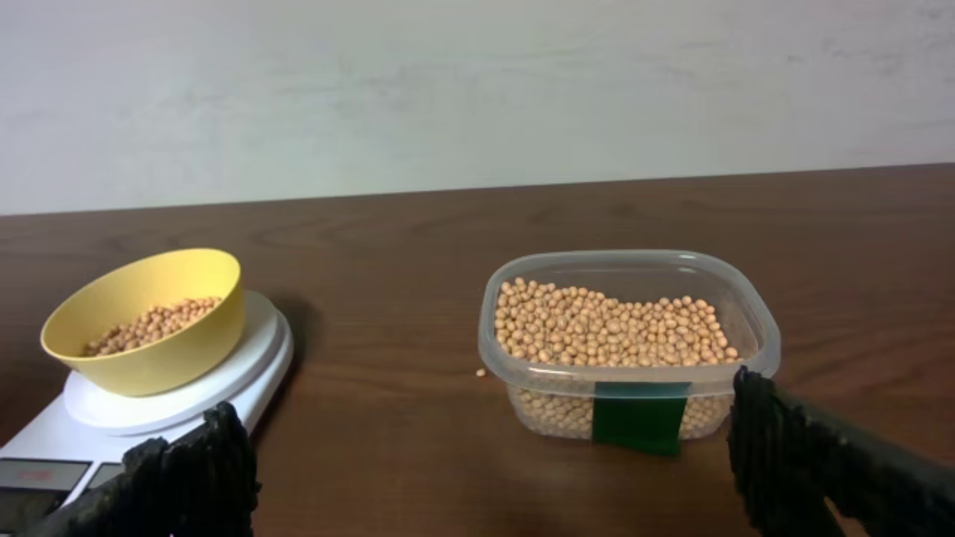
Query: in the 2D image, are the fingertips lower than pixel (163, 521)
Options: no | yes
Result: no
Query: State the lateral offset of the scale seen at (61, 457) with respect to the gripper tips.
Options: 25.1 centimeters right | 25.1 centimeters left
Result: 25.1 centimeters left
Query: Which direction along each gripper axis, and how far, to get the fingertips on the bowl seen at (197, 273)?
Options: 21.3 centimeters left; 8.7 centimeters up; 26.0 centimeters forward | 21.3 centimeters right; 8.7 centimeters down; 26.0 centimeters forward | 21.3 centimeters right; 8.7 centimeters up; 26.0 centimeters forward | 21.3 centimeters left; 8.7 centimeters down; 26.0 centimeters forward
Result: 21.3 centimeters left; 8.7 centimeters down; 26.0 centimeters forward
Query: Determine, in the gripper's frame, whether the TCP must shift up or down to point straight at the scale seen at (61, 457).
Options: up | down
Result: down
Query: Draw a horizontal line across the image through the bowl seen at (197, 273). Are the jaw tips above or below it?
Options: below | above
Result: below
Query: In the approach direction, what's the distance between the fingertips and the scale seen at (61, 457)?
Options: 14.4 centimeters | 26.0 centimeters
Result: 14.4 centimeters
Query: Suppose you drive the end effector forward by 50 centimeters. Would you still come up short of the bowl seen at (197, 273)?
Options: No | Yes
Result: No
